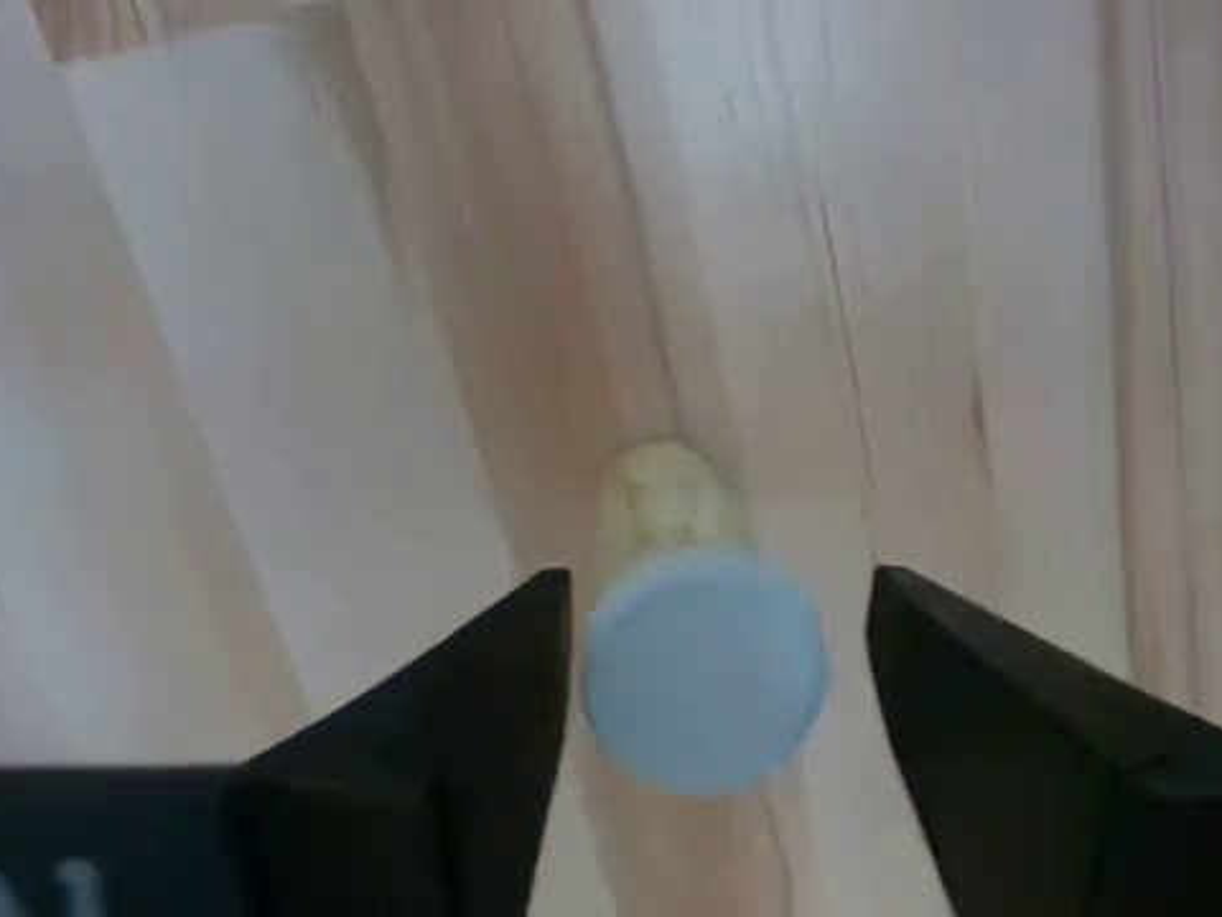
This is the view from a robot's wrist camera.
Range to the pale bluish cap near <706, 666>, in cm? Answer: 8.6
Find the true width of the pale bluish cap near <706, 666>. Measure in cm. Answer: 2.6
